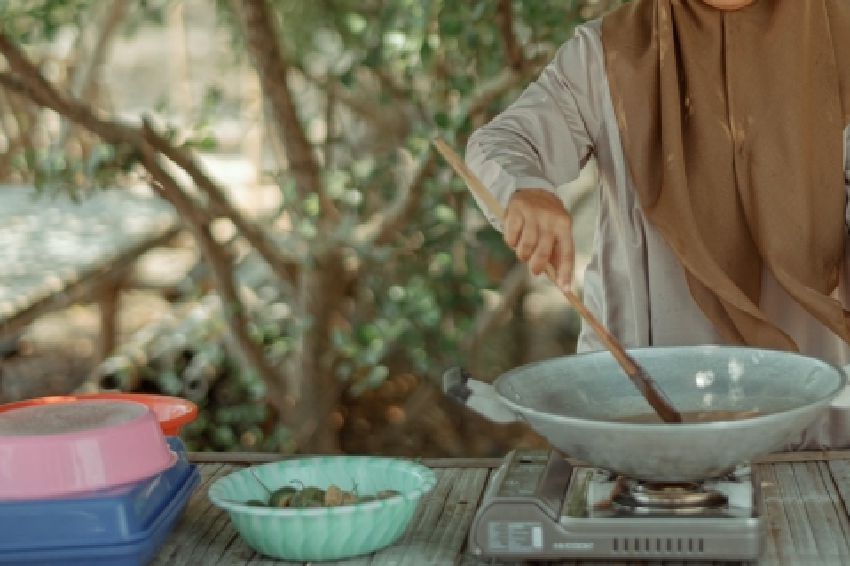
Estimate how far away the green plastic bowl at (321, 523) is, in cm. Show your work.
Edges: (207, 494), (435, 483)
Real span ≈ 25.2 cm
Span in the image = sqrt((435 - 207)^2 + (494 - 483)^2) = 228 px
Focal length ≈ 1410 px
Distance from the camera = focal length * real span / span in the image = 1410 * 25.2 / 228 = 155.8 cm
